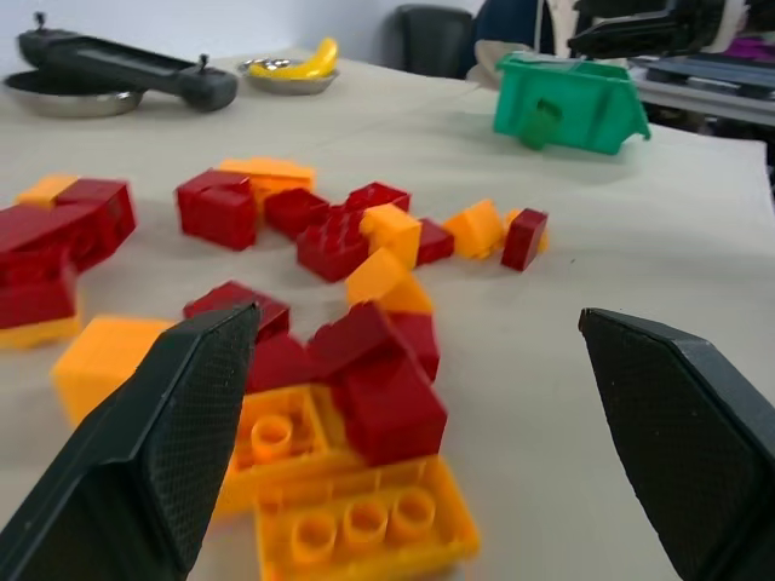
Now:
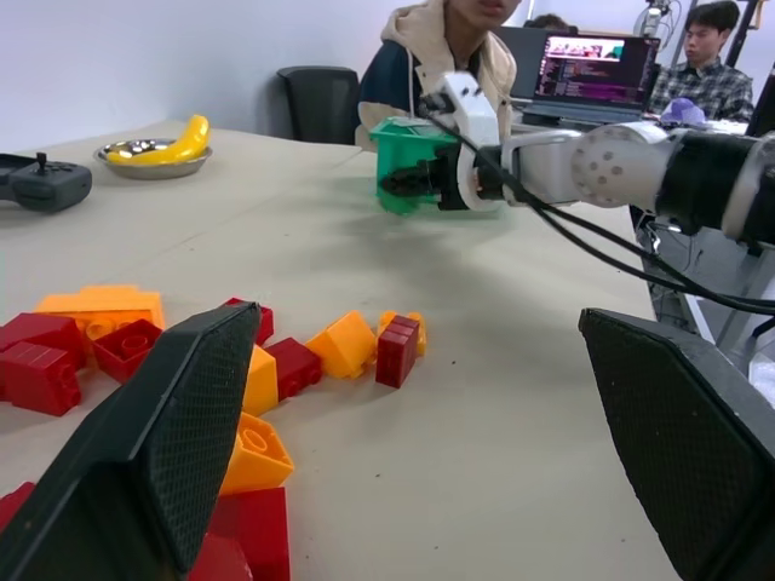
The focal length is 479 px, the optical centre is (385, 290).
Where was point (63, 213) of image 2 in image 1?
[215, 113]
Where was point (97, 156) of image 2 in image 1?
[238, 70]
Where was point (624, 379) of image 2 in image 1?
on the gripper
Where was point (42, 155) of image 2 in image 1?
[205, 57]
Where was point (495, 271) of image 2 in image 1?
[615, 197]
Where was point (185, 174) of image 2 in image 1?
[314, 93]
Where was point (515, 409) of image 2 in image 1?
[632, 303]
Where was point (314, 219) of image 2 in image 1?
[436, 138]
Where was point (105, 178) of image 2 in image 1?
[245, 89]
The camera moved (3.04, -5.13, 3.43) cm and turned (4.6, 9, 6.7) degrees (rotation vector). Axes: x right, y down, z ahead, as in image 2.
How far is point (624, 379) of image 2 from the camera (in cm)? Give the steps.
In image 1: it moves with the camera, so can't triangulate
Estimated depth ~ 8.4 cm
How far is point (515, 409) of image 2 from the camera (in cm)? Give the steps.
In image 1: (632, 303)
Lens distortion: small
With the camera's turn undone = (632, 303) rotated by (-4.6, -9, -6.7) degrees = (546, 317)
Parallax in y = 317 - 409 = -92 px
Pixels from centre = 317 - 290 = 27 px
Depth = (focal length * move down - pixels from centre * move ahead) / parallax = (479 * (-5.13) - 27 * 3.43) / (-92) = (-2457.27 - 92.61) / (-92) = -2549.88 / (-92) = 27.7 cm
